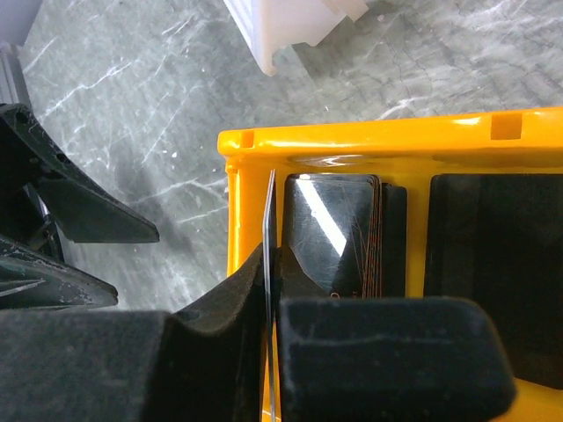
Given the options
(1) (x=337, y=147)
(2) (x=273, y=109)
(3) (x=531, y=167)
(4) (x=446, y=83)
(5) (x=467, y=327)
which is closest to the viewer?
(5) (x=467, y=327)

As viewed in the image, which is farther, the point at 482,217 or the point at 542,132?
the point at 482,217

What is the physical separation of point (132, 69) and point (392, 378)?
359 mm

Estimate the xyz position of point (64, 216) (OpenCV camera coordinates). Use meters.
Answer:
(-0.157, 0.006, 0.241)

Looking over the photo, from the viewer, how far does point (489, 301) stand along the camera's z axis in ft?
0.490

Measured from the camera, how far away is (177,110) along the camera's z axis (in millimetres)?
284

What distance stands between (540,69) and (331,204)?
110 mm

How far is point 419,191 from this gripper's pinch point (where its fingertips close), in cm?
7.6

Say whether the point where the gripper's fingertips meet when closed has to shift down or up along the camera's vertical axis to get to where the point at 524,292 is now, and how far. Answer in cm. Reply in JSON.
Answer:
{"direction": "down", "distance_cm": 1.8}

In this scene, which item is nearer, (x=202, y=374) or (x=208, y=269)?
(x=202, y=374)

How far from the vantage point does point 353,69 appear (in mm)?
197

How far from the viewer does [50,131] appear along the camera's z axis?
16.60 inches

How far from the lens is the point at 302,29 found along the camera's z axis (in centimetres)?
18.5

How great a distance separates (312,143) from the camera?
121 mm

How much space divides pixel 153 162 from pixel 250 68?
4.94 inches

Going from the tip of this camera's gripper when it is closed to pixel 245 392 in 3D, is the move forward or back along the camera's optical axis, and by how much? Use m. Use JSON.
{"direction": "back", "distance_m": 0.084}

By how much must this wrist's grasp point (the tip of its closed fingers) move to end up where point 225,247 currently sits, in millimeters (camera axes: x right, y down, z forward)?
(-43, 12, 105)

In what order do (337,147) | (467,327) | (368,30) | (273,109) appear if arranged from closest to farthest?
(467,327) < (337,147) < (368,30) < (273,109)

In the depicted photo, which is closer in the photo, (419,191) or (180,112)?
(419,191)

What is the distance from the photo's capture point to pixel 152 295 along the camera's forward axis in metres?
0.307

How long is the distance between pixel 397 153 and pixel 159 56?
262mm

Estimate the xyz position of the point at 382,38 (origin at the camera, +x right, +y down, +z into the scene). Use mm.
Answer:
(51, -93, 187)

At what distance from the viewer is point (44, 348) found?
0.032 metres

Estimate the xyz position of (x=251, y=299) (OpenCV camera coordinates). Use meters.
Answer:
(-0.009, 0.023, 0.088)

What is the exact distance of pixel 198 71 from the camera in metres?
0.269

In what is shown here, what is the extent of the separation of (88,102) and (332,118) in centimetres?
29.7

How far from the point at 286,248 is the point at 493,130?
83 millimetres
